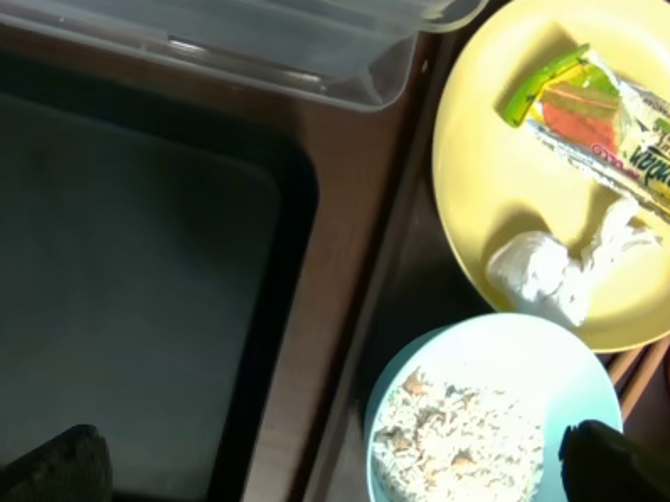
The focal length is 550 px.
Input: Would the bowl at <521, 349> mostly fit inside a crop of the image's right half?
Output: yes
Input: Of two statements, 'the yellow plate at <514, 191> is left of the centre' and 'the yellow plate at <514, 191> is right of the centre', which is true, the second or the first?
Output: the second
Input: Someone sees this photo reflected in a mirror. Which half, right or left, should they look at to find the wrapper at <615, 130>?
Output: left
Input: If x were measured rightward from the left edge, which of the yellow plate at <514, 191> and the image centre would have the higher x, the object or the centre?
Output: the object
